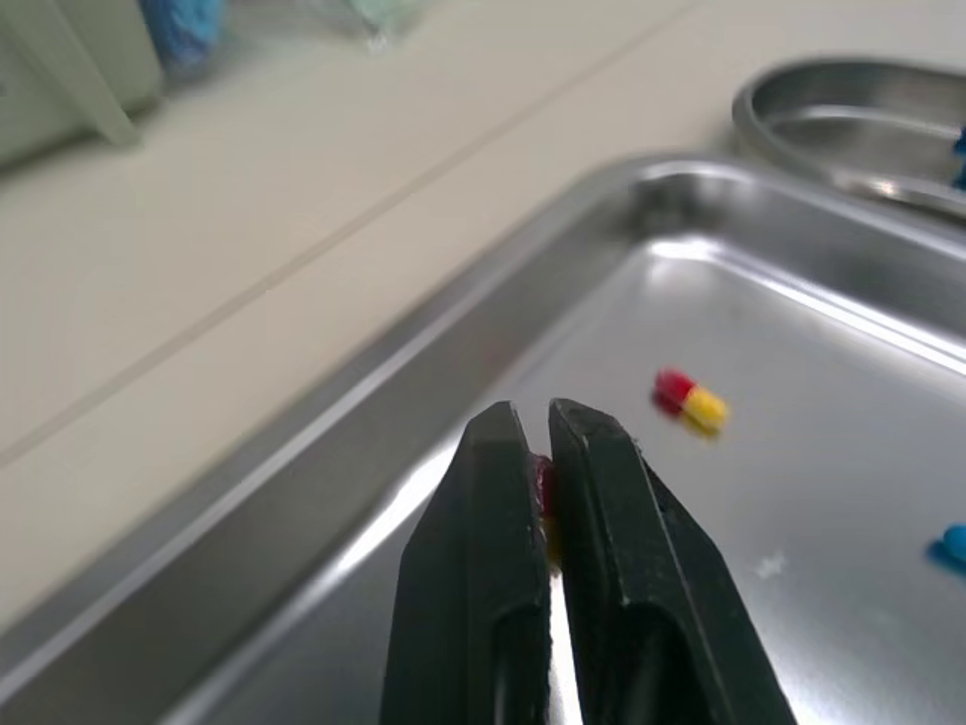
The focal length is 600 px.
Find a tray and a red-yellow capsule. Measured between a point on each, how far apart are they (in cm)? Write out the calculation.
Tray: at (812, 302), depth: about 18.4 cm
Red-yellow capsule: at (675, 388), depth: about 15.6 cm
Gap across the image: about 5.8 cm
Depth gap = 18.4 - 15.6 = 2.8 cm
Straight-line distance = sqrt(gap across the image^2 + depth gap^2) = sqrt(5.8^2 + 2.8^2) = 6.4 cm
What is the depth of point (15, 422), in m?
0.15
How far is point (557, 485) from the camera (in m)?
0.09
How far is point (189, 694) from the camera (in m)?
0.11
